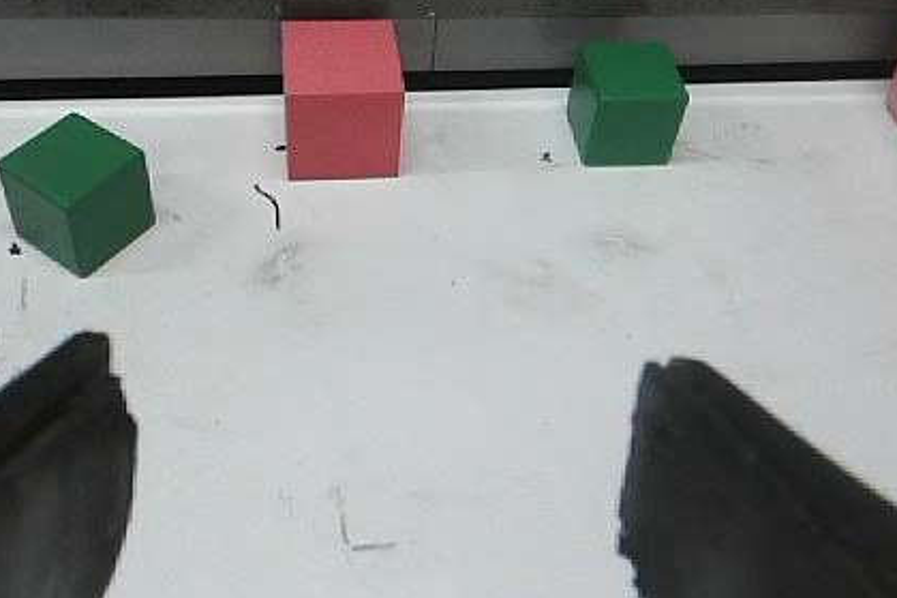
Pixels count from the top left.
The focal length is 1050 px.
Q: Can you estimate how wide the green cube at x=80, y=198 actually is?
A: About 2.8 in, judging by the image.
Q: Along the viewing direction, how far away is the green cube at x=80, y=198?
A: I'd estimate 18.6 in.
